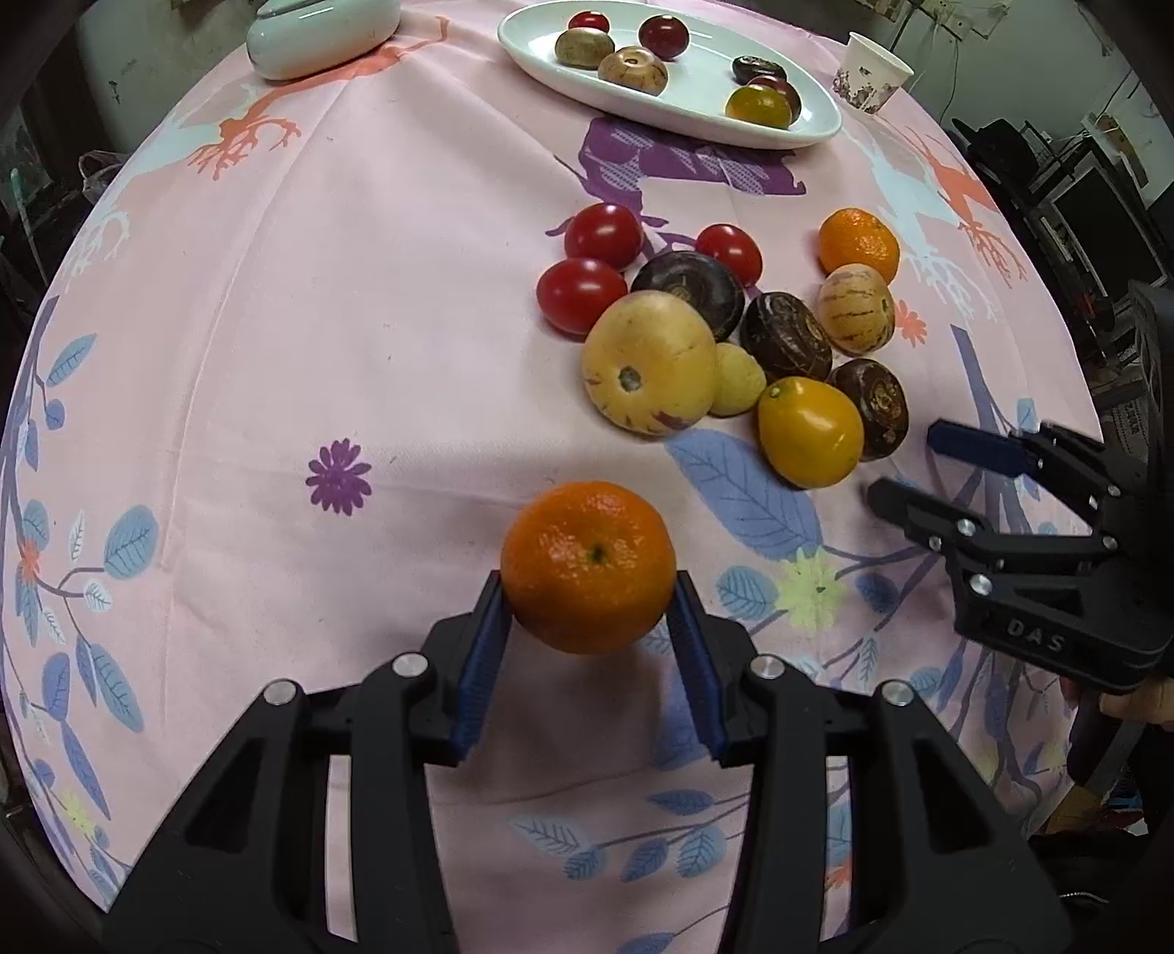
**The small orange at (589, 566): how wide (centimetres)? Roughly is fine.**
around 4 centimetres

